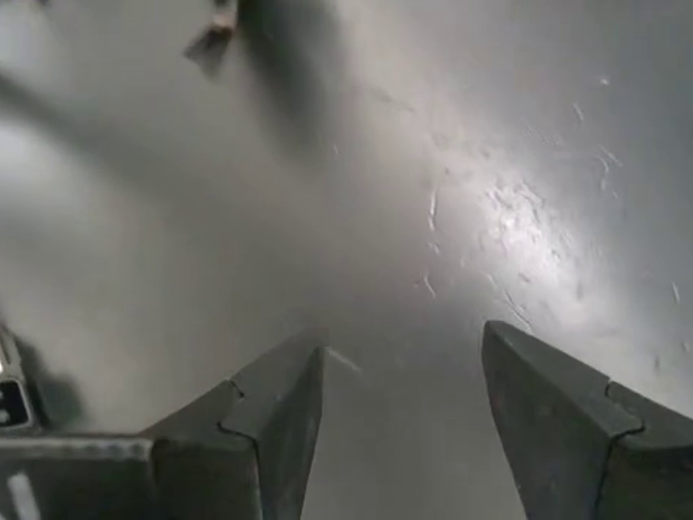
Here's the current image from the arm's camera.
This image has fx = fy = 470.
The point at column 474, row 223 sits 0.322 m from the camera.
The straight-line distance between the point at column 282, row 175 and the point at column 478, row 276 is 0.168 m.
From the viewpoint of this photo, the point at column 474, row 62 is 0.344 m away.
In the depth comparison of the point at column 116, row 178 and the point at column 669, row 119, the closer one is the point at column 669, row 119.
